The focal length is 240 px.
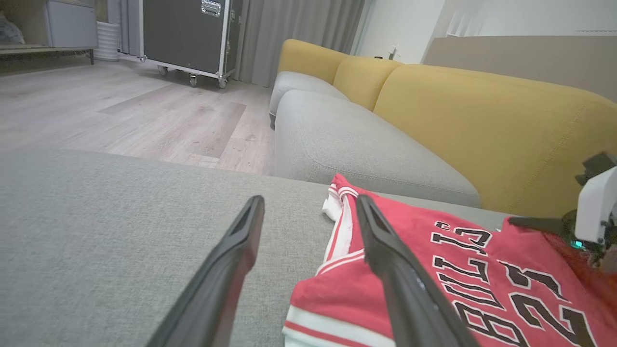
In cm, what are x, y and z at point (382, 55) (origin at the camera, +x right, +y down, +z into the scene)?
(70.6, -123.0, 222.0)

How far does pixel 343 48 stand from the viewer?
315.8 centimetres

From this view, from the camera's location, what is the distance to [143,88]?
1.776m

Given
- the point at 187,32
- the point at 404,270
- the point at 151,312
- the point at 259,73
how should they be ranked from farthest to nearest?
the point at 259,73 > the point at 187,32 > the point at 151,312 > the point at 404,270

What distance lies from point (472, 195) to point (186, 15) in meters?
2.402

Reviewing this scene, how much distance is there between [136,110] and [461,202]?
1690 mm

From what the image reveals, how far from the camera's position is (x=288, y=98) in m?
1.207

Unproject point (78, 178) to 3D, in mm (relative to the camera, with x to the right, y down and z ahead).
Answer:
(-237, -7, 233)

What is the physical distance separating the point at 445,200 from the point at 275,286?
1.923 feet

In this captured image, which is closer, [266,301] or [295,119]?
[266,301]

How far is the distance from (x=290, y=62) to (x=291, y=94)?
1.431 m

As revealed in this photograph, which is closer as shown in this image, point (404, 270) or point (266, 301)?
point (404, 270)

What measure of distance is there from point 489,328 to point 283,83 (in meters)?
1.725

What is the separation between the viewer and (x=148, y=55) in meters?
1.989

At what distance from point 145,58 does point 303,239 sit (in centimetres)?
253.6

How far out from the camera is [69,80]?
1.533 m

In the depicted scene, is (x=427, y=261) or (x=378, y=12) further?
(x=378, y=12)

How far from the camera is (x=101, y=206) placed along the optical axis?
0.209 m

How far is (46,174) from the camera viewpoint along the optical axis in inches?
8.92

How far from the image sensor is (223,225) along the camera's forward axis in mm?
224

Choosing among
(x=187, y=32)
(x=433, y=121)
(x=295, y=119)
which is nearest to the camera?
(x=295, y=119)

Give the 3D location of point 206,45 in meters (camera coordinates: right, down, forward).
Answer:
(-0.899, -1.219, 2.027)

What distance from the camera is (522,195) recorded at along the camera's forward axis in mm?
631
